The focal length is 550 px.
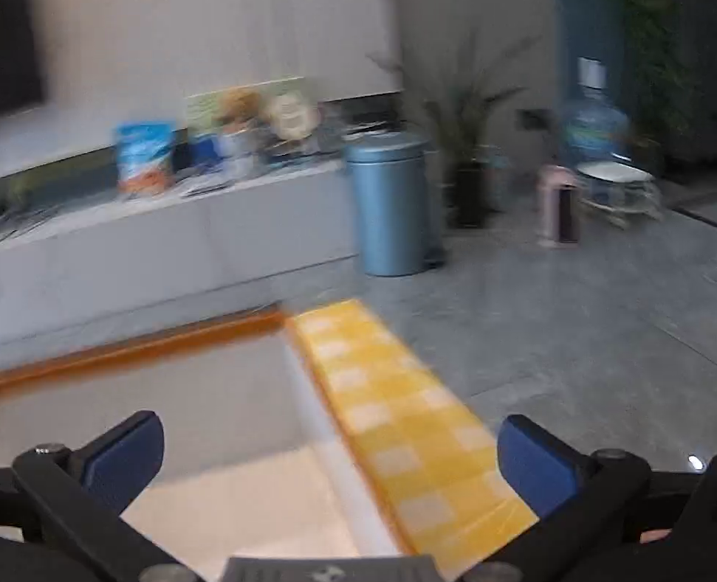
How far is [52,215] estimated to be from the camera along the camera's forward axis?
1632 mm

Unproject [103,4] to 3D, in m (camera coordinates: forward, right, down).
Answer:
(1.478, -0.813, -0.931)

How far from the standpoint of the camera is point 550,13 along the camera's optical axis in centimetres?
198.3

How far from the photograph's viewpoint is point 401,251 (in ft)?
5.31

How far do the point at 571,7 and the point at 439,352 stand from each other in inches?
65.59

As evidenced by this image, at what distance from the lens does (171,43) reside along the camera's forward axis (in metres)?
1.61

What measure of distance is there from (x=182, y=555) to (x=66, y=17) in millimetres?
1758

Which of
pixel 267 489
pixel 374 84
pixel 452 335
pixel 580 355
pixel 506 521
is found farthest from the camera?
pixel 374 84

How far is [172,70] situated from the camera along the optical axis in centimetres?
164.3

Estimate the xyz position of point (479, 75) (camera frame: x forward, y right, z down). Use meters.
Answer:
(1.994, 0.473, -0.830)

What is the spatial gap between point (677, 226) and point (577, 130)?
0.56m

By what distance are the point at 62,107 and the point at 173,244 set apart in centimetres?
62.0

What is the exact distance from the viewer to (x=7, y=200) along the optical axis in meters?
1.61

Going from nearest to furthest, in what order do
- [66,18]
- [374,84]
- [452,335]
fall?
[452,335], [66,18], [374,84]

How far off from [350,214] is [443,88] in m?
0.65

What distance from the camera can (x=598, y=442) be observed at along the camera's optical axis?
89.8cm

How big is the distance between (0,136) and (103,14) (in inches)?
20.95

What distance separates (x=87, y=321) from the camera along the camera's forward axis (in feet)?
5.21

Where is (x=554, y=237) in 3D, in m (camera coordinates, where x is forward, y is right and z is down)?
(1.668, 0.620, -0.169)

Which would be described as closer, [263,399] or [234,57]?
[263,399]

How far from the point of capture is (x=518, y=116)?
6.939 ft

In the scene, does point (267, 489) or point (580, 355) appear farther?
point (580, 355)

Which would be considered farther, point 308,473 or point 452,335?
point 452,335
